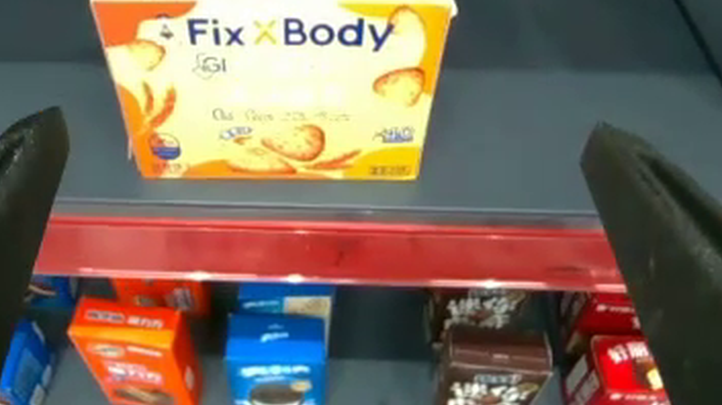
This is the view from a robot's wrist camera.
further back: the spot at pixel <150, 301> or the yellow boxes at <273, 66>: the spot at pixel <150, 301>
